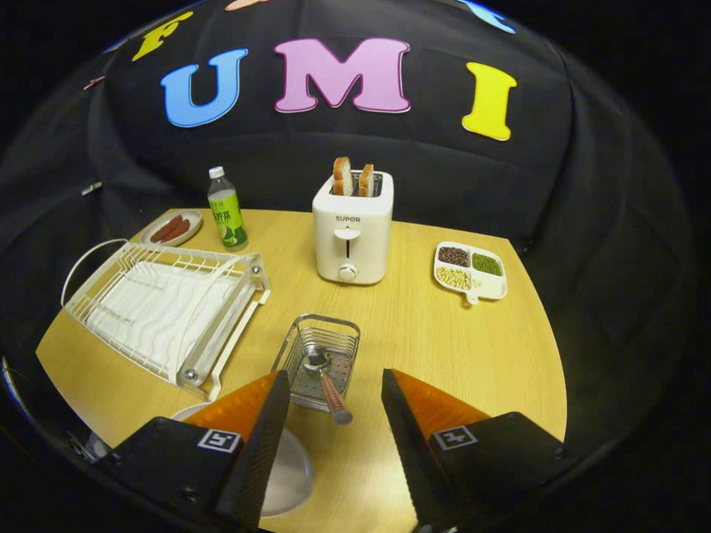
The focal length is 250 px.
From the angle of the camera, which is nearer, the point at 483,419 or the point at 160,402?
the point at 483,419

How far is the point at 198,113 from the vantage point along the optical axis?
479mm

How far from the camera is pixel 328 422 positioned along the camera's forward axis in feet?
0.766

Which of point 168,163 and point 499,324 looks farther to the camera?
point 168,163

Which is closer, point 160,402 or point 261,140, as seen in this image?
point 160,402

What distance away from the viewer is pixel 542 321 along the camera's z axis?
356 millimetres

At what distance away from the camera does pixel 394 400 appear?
0.354ft

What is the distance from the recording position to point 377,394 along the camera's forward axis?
0.872 ft

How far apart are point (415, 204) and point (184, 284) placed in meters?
0.633

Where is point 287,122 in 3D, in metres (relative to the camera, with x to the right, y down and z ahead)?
(-0.169, -0.436, 0.527)

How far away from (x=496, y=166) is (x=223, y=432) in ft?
2.610

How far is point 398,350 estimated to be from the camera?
0.321 meters

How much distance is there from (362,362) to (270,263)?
0.939ft

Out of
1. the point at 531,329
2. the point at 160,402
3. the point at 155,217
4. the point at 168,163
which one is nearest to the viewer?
the point at 160,402

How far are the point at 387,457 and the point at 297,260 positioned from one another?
41.7 cm

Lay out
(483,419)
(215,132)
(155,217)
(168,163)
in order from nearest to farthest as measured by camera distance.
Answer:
1. (483,419)
2. (215,132)
3. (168,163)
4. (155,217)

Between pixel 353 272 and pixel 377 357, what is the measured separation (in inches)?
6.21

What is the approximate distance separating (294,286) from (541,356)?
0.451 m

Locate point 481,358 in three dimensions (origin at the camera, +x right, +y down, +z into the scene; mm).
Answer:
(185, 150, 304)

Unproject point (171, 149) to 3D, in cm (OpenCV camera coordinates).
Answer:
(-59.3, -45.6, 55.8)

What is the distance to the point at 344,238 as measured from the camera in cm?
34.4

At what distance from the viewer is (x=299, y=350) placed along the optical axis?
27.8 cm

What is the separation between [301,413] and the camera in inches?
9.49
